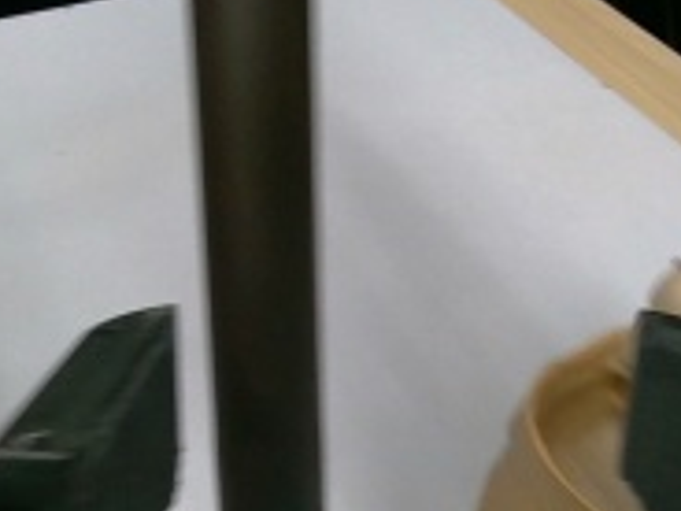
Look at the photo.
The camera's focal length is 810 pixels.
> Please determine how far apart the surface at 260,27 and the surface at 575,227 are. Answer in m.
My estimate is 0.314 meters.
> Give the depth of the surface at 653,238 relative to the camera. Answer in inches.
14.7 inches or so.
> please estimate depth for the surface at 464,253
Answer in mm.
About 362 millimeters.
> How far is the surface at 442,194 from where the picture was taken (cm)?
Maybe 39.0 centimeters.
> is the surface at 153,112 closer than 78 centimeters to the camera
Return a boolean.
true
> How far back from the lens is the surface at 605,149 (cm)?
Somewhere near 42.0 centimeters.
